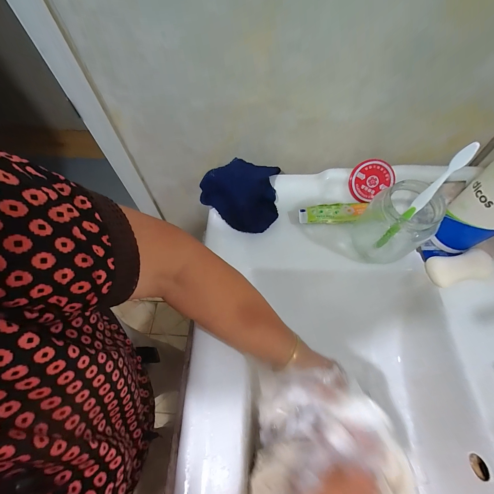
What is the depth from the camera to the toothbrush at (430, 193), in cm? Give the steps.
Edges: (374, 246), (478, 142)
Actual size across the line of sight ≈ 18.5 cm
Apparent size = √((478 − 374)² + (246 − 142)²) = 147 px
Focal length ≈ 250 px
Depth = focal length × actual size ÷ apparent size = 250 × 18.5 ÷ 147 = 31.5 cm
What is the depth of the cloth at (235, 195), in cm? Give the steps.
Edges: (200, 195), (275, 195)
Actual size across the line of sight ≈ 12.2 cm
Apparent size = 275 − 200 = 75 px
Depth = focal length × actual size ÷ apparent size = 250 × 12.2 ÷ 75 = 40.7 cm
